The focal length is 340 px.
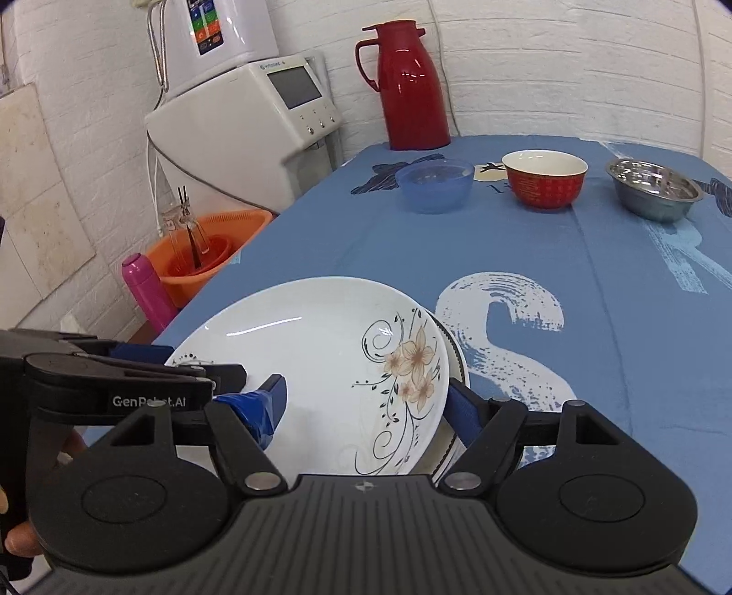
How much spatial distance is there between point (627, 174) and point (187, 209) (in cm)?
83.2

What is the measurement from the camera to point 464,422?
0.343 feet

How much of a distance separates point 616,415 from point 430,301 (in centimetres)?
17.3

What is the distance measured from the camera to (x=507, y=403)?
8.9 cm

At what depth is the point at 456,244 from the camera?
0.341 m

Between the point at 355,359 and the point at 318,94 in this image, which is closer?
the point at 355,359

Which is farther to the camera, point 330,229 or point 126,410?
point 330,229

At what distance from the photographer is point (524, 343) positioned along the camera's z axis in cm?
22.2

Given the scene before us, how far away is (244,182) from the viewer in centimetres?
73.4

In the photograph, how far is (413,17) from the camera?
1.884 ft

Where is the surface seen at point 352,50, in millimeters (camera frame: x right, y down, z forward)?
(-33, -600, 668)

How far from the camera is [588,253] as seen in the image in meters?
0.282

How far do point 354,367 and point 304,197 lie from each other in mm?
449

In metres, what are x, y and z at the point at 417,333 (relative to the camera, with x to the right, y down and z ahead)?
(0.025, 0.017, 0.162)

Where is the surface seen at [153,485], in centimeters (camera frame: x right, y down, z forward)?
(-4.0, 3.5, 4.8)

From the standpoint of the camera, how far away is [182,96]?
2.022ft

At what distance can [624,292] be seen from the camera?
23.1cm

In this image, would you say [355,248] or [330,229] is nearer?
[355,248]

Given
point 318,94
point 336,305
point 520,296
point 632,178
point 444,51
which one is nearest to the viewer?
point 336,305

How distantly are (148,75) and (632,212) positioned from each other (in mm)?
1215

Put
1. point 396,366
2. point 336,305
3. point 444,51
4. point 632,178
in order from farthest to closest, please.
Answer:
1. point 444,51
2. point 632,178
3. point 336,305
4. point 396,366

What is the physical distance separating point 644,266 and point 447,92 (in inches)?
24.47

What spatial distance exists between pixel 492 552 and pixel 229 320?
20.1 cm
